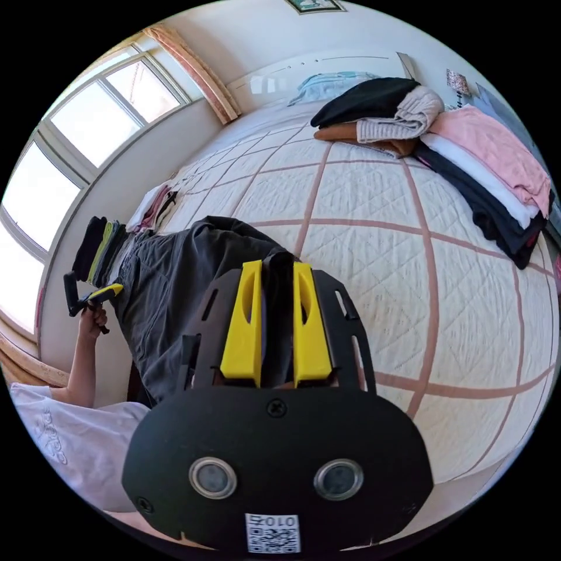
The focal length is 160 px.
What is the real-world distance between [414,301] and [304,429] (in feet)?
0.59

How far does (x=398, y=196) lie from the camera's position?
20.4cm

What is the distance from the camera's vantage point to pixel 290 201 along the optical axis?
284mm

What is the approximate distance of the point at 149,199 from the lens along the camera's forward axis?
49.8 centimetres

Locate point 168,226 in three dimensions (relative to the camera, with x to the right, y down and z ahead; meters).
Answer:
(-0.411, -0.216, 0.488)

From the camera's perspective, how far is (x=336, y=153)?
0.31m

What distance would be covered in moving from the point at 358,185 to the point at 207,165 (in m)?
0.80

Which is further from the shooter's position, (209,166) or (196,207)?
(209,166)

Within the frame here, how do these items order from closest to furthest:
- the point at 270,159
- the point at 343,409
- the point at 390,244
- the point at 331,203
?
the point at 343,409, the point at 390,244, the point at 331,203, the point at 270,159

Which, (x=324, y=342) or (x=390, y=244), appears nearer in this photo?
(x=324, y=342)

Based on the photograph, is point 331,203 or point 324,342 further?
point 331,203

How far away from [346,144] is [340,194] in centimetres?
24.1

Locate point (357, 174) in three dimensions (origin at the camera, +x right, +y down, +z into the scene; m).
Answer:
(0.147, -0.216, 0.254)

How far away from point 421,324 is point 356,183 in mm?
253

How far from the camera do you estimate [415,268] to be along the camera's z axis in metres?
0.16

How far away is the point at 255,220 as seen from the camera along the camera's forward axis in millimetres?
296

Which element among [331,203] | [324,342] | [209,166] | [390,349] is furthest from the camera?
[209,166]

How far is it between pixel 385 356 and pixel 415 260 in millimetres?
122

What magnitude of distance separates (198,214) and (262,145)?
38.4 cm

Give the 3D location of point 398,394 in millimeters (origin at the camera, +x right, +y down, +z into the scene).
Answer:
(118, 110, 117)

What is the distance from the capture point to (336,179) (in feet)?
0.88

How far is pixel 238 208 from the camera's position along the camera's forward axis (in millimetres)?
338

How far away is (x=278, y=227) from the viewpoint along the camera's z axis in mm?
264
